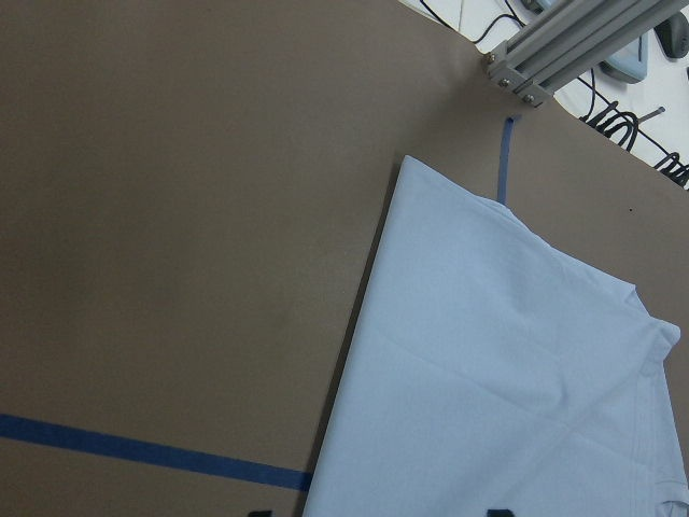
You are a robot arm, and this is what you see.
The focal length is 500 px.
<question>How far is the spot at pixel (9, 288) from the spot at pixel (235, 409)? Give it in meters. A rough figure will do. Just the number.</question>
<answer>0.13</answer>
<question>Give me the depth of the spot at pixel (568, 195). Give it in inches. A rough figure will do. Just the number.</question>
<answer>20</answer>
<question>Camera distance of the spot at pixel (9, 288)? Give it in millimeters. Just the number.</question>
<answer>249</answer>
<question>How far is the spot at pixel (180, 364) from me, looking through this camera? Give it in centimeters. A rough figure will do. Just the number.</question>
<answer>28</answer>
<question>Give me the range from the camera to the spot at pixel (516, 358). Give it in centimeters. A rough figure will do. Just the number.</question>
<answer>40</answer>
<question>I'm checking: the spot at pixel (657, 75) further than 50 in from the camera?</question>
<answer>No</answer>
